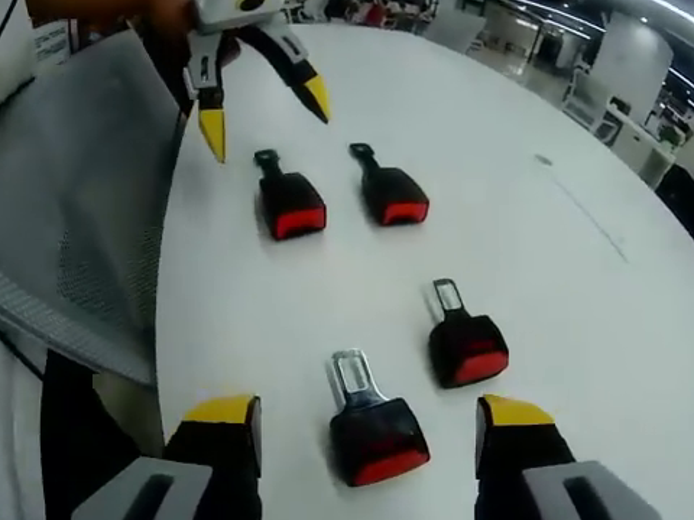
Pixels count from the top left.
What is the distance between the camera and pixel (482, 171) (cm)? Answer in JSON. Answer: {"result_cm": 42.2}
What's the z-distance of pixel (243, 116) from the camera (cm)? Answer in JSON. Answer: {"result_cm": 45.5}
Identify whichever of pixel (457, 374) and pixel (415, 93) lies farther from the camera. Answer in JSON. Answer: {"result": "pixel (415, 93)"}
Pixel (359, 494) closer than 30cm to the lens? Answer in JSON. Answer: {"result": true}
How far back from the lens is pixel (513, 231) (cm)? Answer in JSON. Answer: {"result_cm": 33.2}
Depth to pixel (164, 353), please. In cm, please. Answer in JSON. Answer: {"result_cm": 18.5}
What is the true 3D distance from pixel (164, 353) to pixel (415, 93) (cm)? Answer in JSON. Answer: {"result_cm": 69.3}
